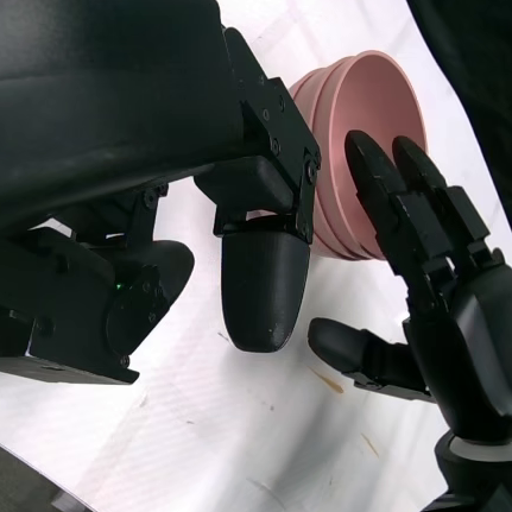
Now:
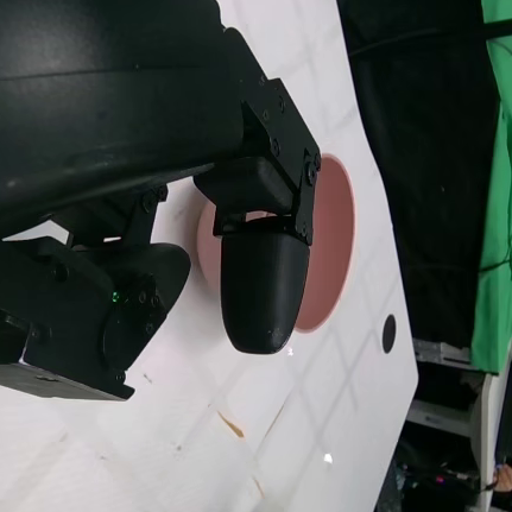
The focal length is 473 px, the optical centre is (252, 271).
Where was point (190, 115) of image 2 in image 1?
on the gripper
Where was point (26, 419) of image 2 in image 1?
[101, 387]
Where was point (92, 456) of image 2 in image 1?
[177, 421]
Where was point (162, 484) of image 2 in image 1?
[259, 446]
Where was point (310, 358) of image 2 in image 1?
hidden
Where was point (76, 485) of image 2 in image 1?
[166, 450]
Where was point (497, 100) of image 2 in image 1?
out of view
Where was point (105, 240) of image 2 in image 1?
moved
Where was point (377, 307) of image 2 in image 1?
hidden
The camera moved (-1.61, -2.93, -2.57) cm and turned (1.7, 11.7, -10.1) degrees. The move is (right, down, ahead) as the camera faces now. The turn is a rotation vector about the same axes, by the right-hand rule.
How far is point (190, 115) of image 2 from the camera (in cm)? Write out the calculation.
Same point in image 1: it moves with the camera, so can't triangulate
Depth ≈ 8.2 cm
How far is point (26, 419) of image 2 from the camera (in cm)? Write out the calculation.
Same point in image 1: (101, 387)
Lens distortion: small
Without the rotation = (101, 387) rotated by (-1.7, -11.7, 10.1) degrees = (-38, 374)
Shift in x = -38 - 26 = -64 px
Pixels from centre = -38 - 252 = -290 px
Depth = (focal length × move right - pixels from centre × move ahead) / shift = (473 × (-1.61) - (-290) × (-2.57)) / (-64) = (-761.53 - 745.3) / (-64) = -1506.83 / (-64) = 23.5 cm
